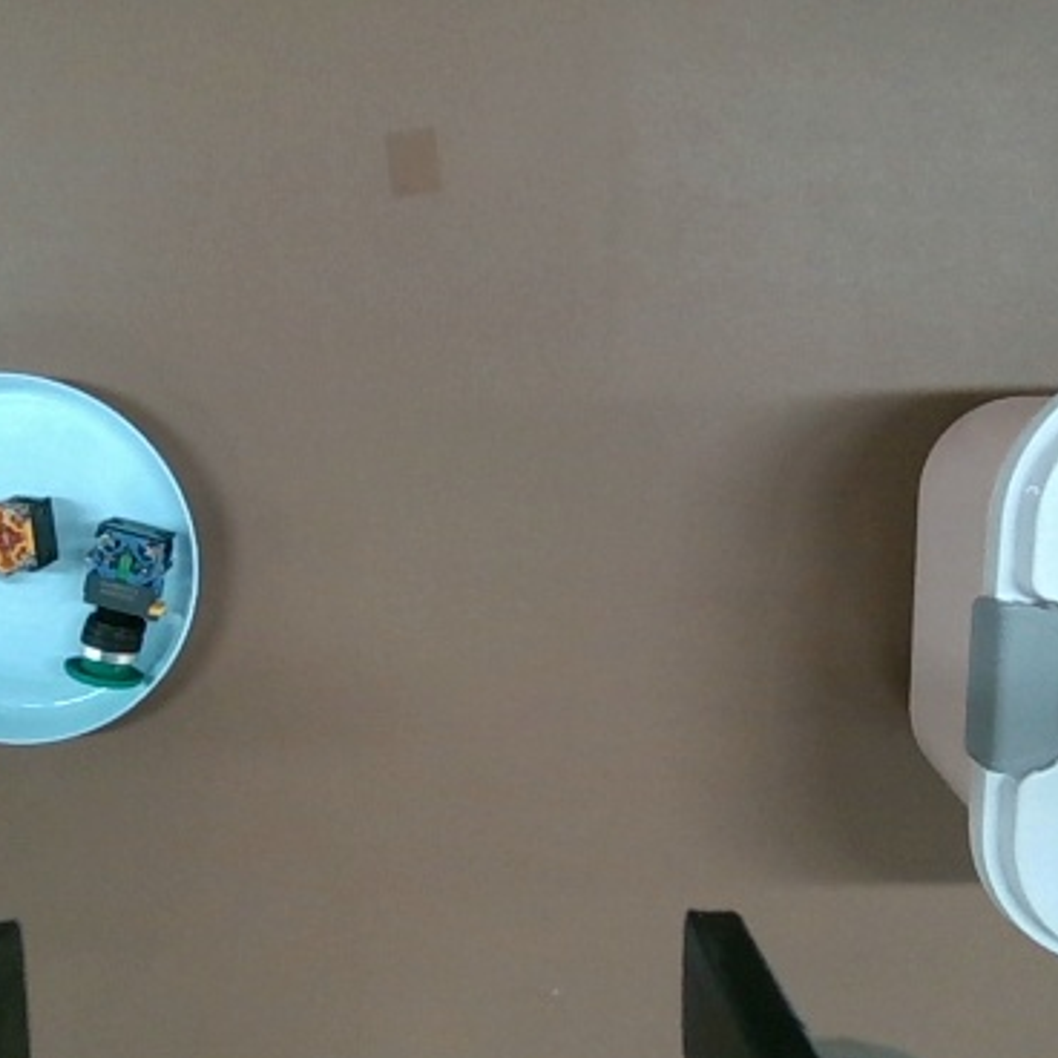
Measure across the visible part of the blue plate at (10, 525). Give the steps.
True size ≈ 18.4 cm
Endpoints: (10, 375), (10, 743)
Apparent size = 743 - 375 = 368 px
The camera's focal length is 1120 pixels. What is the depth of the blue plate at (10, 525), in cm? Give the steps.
Distance = focal length * true size / apparent size = 1120 * 18.4 / 368 = 56.0 cm
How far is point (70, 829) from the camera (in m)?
0.586
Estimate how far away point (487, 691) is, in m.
0.569
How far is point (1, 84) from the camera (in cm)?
52.6
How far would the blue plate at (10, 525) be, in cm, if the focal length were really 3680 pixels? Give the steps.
Distance = focal length * true size / apparent size = 3680 * 18.4 / 368 = 184.0 cm
